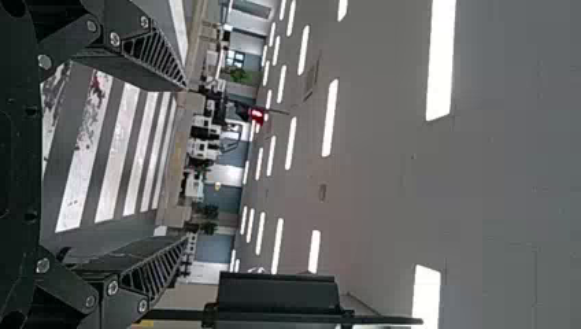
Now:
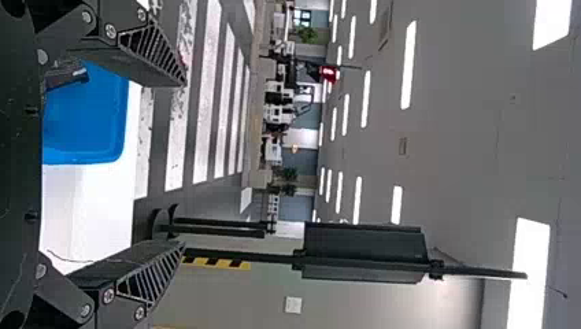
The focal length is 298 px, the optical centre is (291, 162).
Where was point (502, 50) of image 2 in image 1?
[404, 116]
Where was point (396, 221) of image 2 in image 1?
[314, 265]
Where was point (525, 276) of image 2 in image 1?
[421, 322]
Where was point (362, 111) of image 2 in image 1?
[287, 154]
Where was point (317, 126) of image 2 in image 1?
[242, 164]
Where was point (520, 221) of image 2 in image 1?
[418, 268]
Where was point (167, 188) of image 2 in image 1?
[59, 228]
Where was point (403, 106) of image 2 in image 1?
[324, 154]
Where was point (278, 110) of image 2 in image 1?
[204, 145]
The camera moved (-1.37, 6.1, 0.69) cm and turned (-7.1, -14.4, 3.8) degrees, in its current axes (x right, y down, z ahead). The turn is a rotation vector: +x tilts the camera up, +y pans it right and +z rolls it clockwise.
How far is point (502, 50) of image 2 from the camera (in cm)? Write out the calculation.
In image 1: (404, 116)
Lens distortion: small
Corrected for the turn = (404, 116) rotated by (7.1, 14.4, -3.8) degrees = (501, 56)
Parallax in y = 56 - 50 = 6 px, too small to triangulate
Estimated depth: about 242.7 cm
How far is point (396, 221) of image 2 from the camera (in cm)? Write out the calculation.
In image 1: (314, 265)
Lens distortion: small
Corrected for the turn = (314, 265) rotated by (7.1, 14.4, -3.8) degrees = (396, 225)
Parallax in y = 225 - 221 = 4 px, too small to triangulate
Estimated depth: about 428.7 cm
